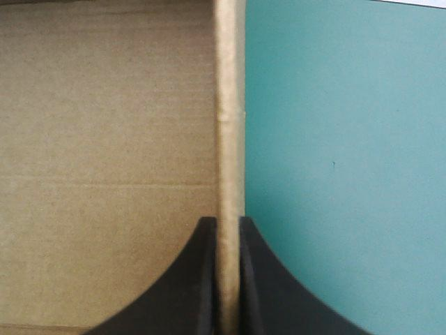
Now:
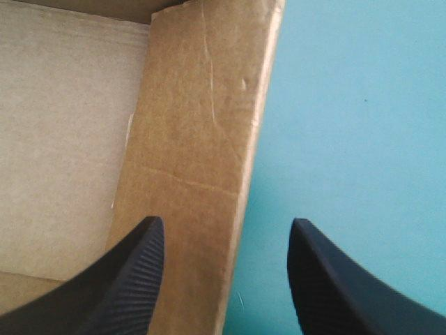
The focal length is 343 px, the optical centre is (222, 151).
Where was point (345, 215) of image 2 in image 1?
[319, 232]
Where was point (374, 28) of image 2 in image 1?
[347, 120]
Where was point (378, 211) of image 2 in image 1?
[342, 232]
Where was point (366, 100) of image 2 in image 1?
[339, 161]
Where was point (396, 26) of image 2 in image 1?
[362, 119]
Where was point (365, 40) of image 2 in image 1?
[341, 126]
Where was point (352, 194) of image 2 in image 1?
[325, 219]
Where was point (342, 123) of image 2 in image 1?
[322, 173]
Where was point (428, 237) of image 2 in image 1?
[378, 257]
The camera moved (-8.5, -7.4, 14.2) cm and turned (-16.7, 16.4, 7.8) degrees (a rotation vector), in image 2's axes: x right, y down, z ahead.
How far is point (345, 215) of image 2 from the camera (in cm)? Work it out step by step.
Same point in image 1: (319, 232)
Lens distortion: small
Without the rotation = (319, 232) rotated by (16.7, -16.4, -7.8) degrees = (220, 123)
Disparity in x = 220 - 345 = -125 px
Pixels from centre = 220 - 222 = -2 px
Depth = (focal length * move right - pixels from centre * move ahead) / disparity = (343 * (-8.5) - (-2) * 14.2) / (-125) = (-2915.5 - (-28.4)) / (-125) = -2887.1 / (-125) = 23.1 cm
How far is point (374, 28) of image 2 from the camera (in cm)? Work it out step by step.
Same point in image 1: (347, 120)
Lens distortion: small
Without the rotation = (347, 120) rotated by (16.7, -16.4, -7.8) degrees = (236, 7)
Disparity in x = 236 - 374 = -138 px
Pixels from centre = 236 - 222 = 14 px
Depth = (focal length * move right - pixels from centre * move ahead) / disparity = (343 * (-8.5) - 14 * 14.2) / (-138) = (-2915.5 - 198.8) / (-138) = -3114.3 / (-138) = 22.6 cm
